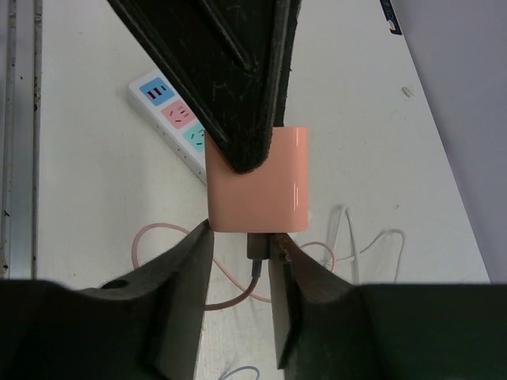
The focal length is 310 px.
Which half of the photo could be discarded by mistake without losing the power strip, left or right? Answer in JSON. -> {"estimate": "right"}
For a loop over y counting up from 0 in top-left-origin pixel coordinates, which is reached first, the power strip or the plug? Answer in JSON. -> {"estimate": "the power strip"}
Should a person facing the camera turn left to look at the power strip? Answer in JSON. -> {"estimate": "no"}
